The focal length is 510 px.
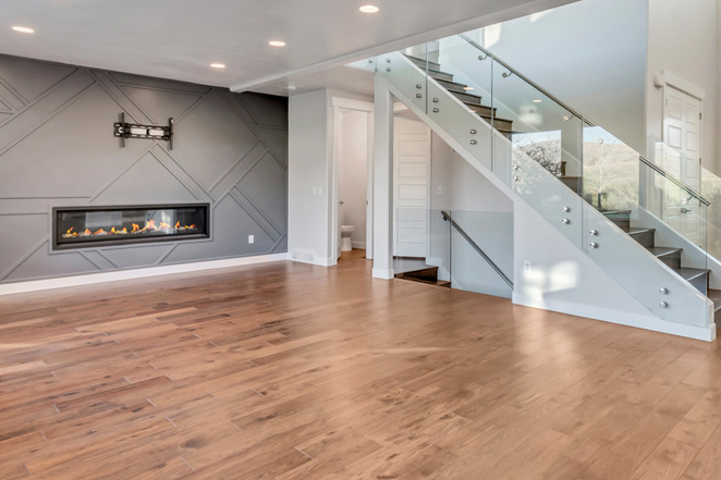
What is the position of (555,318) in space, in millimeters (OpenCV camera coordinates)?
(1769, 697, 4535)

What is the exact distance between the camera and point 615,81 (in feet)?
18.7

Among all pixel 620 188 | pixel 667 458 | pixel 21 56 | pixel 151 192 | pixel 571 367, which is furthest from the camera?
pixel 151 192

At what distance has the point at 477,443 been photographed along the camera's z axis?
2416 millimetres

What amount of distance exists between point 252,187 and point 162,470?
19.1ft

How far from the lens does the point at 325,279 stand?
21.5 feet

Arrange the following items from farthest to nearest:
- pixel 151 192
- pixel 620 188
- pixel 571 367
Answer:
pixel 151 192 > pixel 620 188 > pixel 571 367

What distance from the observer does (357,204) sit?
976cm

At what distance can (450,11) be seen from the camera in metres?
3.92

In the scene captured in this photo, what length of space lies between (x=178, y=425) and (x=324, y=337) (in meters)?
1.50

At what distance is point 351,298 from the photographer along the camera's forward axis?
17.7 ft

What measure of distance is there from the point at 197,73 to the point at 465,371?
5.12 metres

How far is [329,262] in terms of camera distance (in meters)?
7.53

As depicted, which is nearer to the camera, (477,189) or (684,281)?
(684,281)

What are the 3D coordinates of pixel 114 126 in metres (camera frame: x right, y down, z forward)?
(-3.02, -1.42, 6.45)

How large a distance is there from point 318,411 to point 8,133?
5.15 meters

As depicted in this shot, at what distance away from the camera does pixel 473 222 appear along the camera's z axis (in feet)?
19.3

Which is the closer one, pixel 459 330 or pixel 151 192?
pixel 459 330

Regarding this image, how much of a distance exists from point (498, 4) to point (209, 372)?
11.0 feet

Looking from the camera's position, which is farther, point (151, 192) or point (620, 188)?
point (151, 192)

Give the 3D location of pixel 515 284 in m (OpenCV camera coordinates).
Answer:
(1.57, 0.44, 5.08)

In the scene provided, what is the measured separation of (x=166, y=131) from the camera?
687 centimetres

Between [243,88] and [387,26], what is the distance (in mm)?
3377
